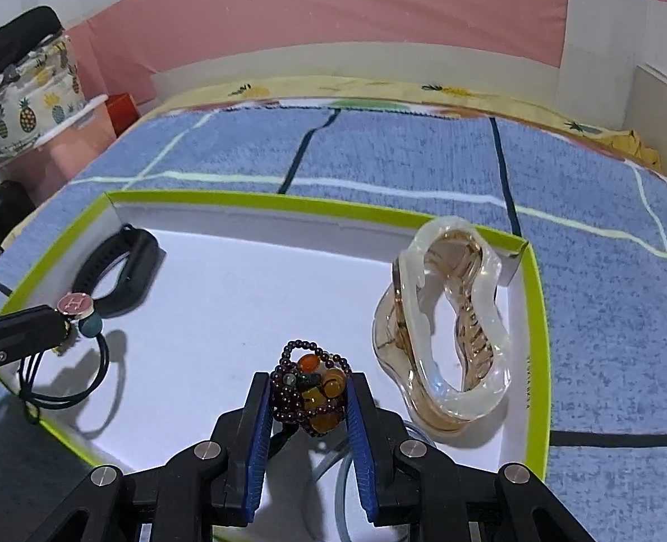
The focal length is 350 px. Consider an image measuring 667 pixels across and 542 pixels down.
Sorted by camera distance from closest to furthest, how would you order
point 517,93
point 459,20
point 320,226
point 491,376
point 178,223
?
point 491,376 < point 320,226 < point 178,223 < point 459,20 < point 517,93

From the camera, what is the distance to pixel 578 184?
234 millimetres

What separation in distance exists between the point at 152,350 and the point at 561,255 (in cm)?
24.3

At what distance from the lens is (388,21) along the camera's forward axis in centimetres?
96.0

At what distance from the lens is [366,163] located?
25.1 cm

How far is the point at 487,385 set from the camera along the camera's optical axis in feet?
0.32

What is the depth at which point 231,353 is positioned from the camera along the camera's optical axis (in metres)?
0.15

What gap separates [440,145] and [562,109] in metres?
1.13

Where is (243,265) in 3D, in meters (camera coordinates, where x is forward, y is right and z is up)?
(0.188, -0.050, 0.004)

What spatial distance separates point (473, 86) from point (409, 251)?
1.22 metres

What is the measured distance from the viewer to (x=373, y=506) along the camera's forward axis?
0.201 ft

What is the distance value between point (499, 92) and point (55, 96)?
1.61m

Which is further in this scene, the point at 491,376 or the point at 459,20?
the point at 459,20

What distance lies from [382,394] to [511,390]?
56 mm

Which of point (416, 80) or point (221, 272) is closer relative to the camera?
point (221, 272)

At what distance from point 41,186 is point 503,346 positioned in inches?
61.22

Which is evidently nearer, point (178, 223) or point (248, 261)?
point (248, 261)

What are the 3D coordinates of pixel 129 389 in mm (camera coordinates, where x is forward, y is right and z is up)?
(137, -97, -55)

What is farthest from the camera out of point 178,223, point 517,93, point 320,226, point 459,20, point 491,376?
point 517,93

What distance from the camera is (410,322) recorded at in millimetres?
113

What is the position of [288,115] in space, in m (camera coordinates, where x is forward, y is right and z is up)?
(0.334, -0.045, 0.163)

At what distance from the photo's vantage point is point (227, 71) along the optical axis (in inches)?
49.04

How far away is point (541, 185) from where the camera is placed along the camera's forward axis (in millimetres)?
234
